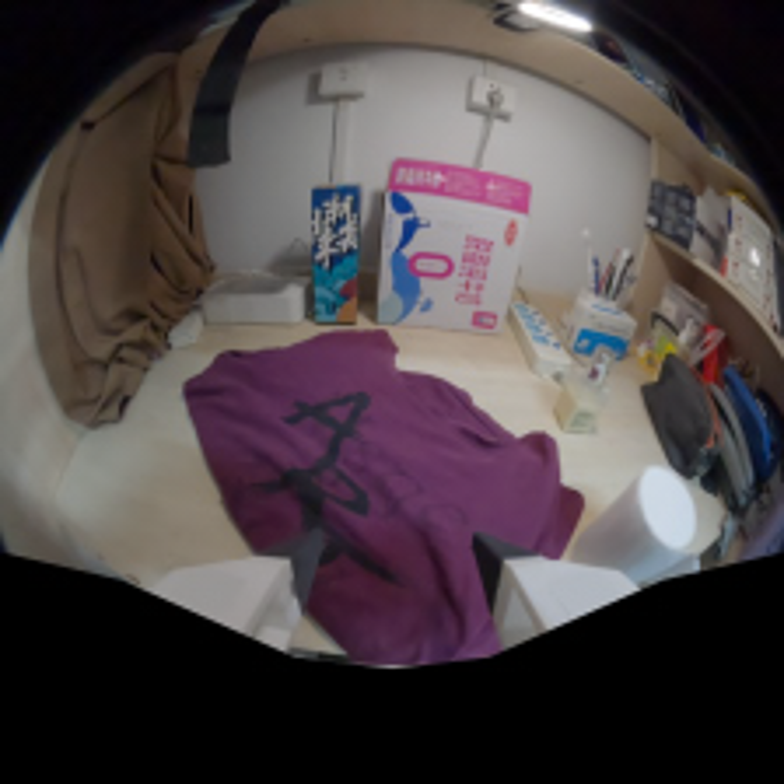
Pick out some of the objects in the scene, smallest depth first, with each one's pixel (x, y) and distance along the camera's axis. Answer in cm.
1. small glass bottle: [582, 397]; 32.0 cm
2. blue box: [334, 208]; 37.4 cm
3. pink and white box: [449, 236]; 40.6 cm
4. white and blue box: [593, 323]; 46.3 cm

